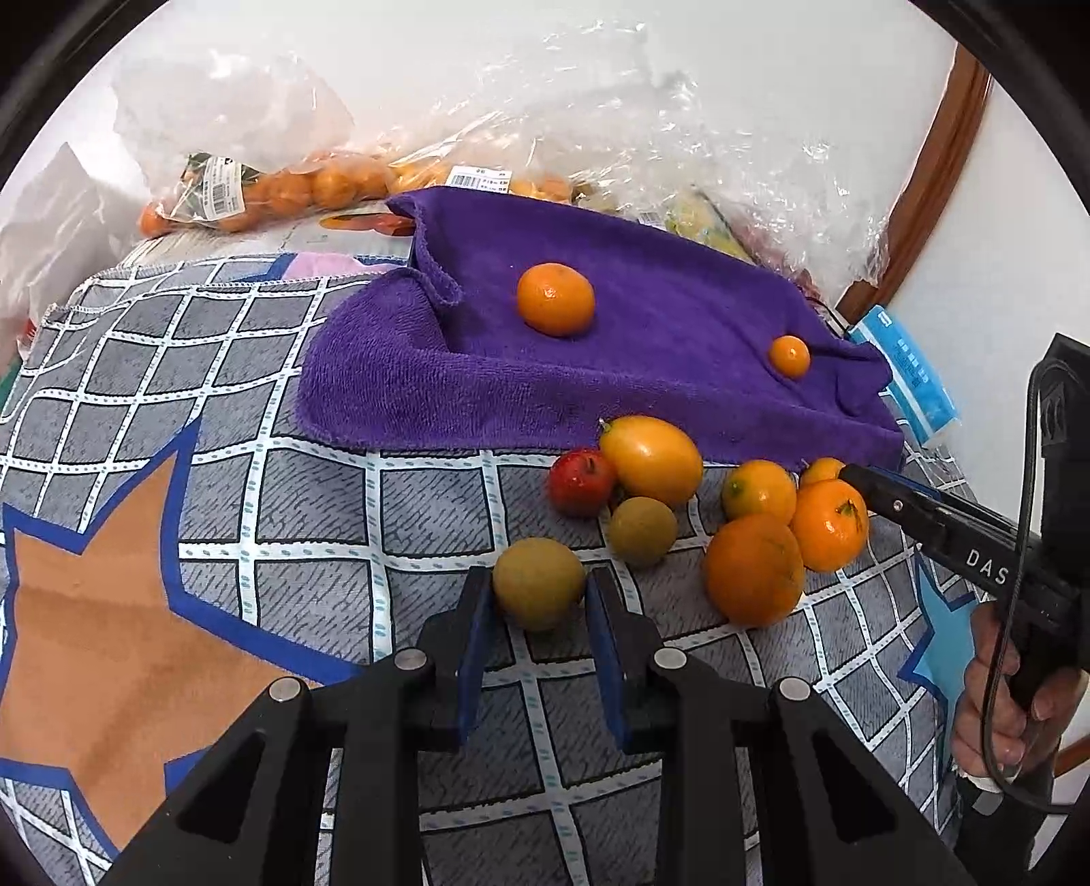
**Is the checked cloth at <273, 478> to the left or right of the greenish-yellow round fruit at <538, 583> in the image?**
Left.

**Is the red fruit at <581, 483> less than 0.01 m wide from edge to edge?**
No.

**Where the yellow fruit at <651, 458> is the reference, is the checked cloth at <273, 478> right or left of it in the photo?**
Left.

**For grasp planning: is the width of the greenish-yellow round fruit at <538, 583> less than 0.06 m?**
Yes.

**Relative to the red fruit at <581, 483>, which way is the checked cloth at <273, 478> in the photo: right or left?**
Left.

